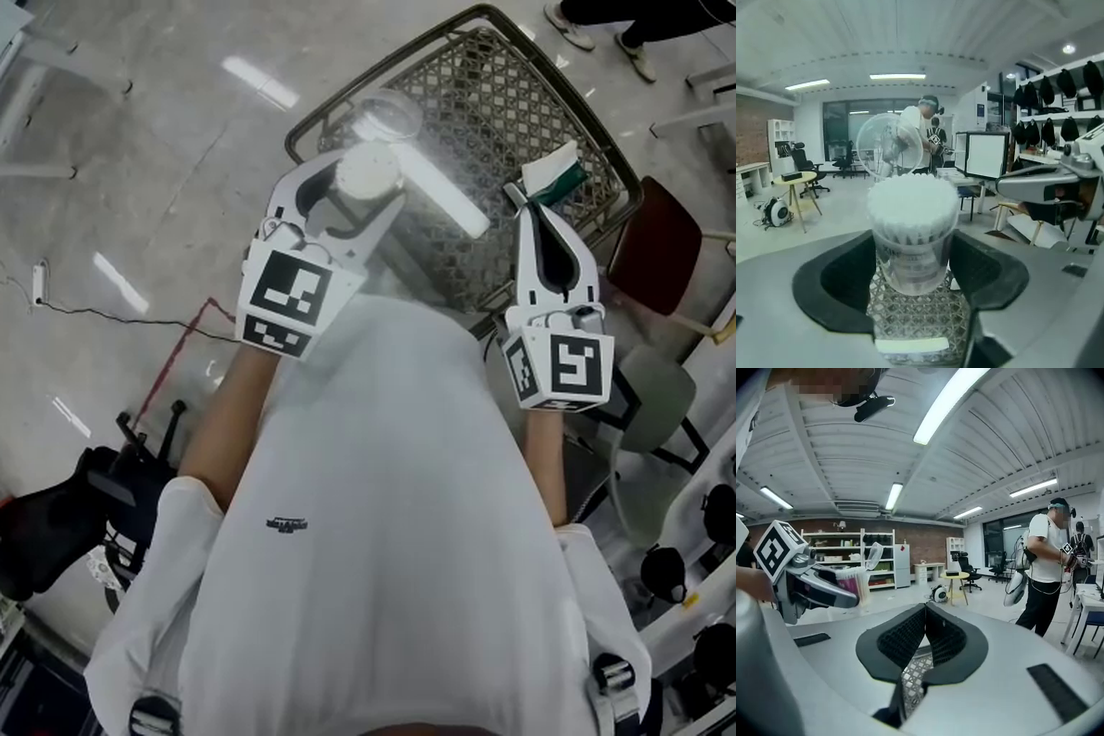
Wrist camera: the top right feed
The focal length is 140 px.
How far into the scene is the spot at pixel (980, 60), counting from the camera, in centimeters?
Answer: 216.9 centimeters or so.
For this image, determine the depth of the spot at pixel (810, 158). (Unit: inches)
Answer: Close to 160.2 inches.
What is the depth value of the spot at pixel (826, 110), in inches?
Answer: Roughly 153.7 inches from the viewpoint.
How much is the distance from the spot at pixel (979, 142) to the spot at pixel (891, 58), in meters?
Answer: The distance is about 2.461 meters.
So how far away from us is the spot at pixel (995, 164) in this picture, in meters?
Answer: Close to 1.209 meters.
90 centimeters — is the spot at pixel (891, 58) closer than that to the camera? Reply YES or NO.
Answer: NO
